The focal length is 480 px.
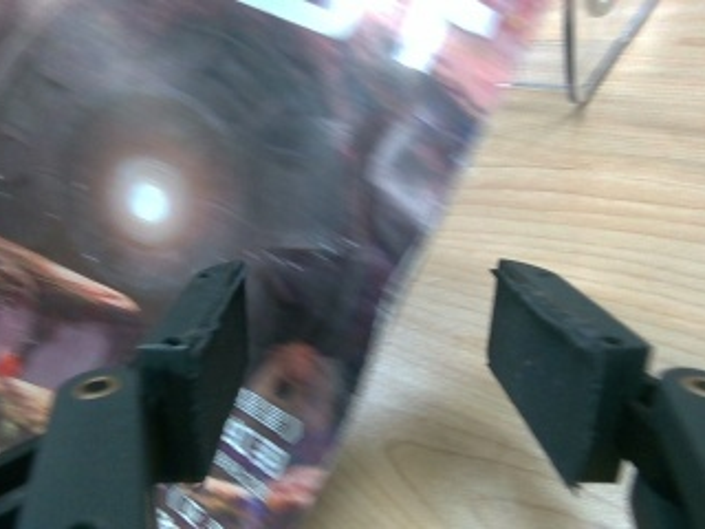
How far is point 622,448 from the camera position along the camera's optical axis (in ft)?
0.23

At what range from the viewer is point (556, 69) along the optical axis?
24.0cm

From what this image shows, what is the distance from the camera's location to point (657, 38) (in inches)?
9.02

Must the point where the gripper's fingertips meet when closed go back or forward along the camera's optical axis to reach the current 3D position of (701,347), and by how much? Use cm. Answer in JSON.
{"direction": "forward", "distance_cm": 2.6}

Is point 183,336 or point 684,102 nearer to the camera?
point 183,336

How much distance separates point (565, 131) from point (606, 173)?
3.2cm

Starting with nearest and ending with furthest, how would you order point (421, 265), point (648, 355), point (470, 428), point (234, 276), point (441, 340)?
point (648, 355)
point (234, 276)
point (470, 428)
point (441, 340)
point (421, 265)

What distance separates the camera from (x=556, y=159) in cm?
20.1

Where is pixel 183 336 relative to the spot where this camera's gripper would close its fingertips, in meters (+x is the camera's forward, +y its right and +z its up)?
(-0.041, -0.029, -0.004)

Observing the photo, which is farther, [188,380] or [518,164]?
[518,164]

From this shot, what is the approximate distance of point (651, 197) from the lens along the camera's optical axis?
0.17 m

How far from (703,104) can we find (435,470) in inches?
6.93

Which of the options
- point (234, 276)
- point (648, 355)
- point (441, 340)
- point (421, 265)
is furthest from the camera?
point (421, 265)

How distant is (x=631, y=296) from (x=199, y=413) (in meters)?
0.14

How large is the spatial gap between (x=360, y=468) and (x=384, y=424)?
15mm

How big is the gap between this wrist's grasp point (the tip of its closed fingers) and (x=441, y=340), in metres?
0.06

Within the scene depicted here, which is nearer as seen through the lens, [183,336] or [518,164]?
[183,336]

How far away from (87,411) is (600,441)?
0.07 meters

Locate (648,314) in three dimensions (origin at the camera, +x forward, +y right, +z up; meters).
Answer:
(0.148, 0.089, -0.015)

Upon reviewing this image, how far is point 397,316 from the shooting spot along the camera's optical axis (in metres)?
0.17

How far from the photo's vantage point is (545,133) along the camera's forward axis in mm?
213

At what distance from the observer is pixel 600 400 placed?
68mm

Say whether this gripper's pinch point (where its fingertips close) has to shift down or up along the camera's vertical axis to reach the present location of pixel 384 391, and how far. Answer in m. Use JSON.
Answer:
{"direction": "down", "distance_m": 0.036}

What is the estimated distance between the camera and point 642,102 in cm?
20.6

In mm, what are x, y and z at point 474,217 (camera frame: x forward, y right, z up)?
(194, 49, 19)

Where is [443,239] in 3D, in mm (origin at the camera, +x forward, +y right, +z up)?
(191, 36, 10)

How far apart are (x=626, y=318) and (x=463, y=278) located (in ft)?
0.17
